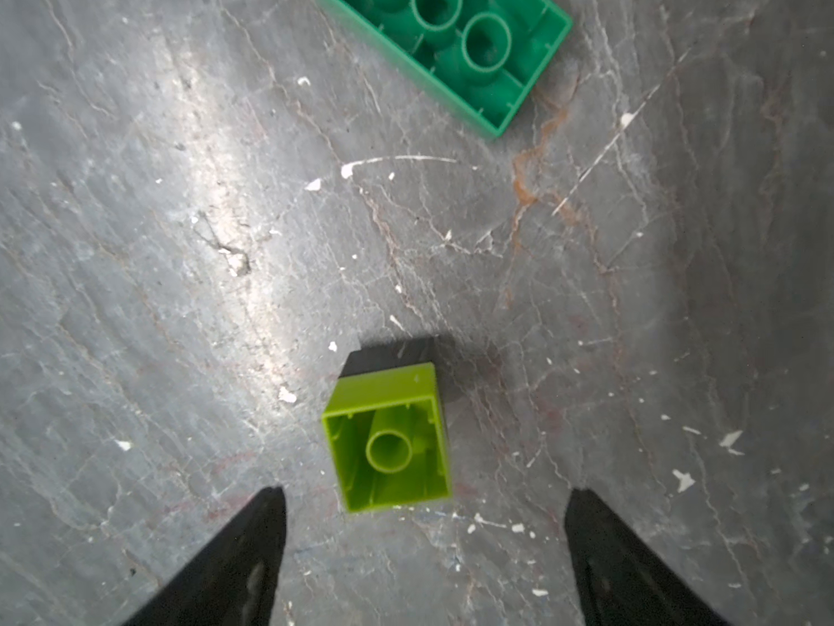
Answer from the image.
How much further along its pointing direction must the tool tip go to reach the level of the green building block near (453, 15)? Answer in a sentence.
Looking down the gripper's axis, the fingertips are behind the green building block near (453, 15) by 0.051 m.
